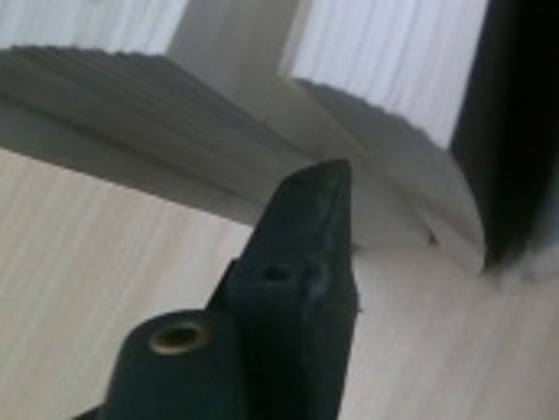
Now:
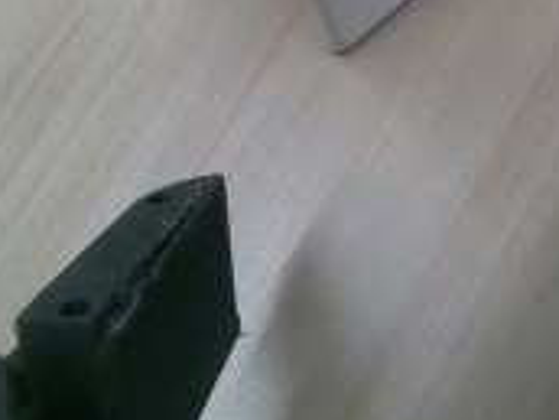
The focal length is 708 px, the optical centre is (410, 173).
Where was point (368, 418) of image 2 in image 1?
[471, 338]
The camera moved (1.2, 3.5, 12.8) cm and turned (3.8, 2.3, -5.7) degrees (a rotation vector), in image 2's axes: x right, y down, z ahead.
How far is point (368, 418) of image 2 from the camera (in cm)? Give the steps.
Same point in image 1: (471, 338)
Lens distortion: small
Corrected for the turn = (471, 338) rotated by (-3.8, -2.3, 5.7) degrees = (424, 392)
Disparity in x = 424 - 368 = 56 px
Pixels from centre = 424 - 410 = 14 px
Depth = (focal length * move right - pixels from centre * move ahead) / disparity = (708 * 1.2 - 14 * 12.8) / 56 = (849.6 - 179.2) / 56 = 670.4 / 56 = 12.0 cm
